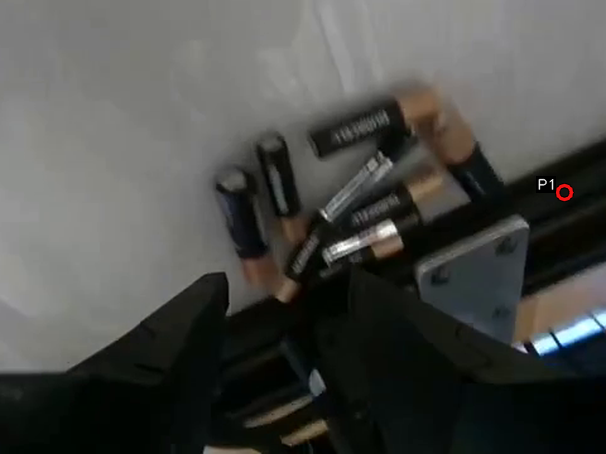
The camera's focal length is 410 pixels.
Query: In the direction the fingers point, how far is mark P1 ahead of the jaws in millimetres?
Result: 78 mm.
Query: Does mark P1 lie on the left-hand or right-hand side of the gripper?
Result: Right.
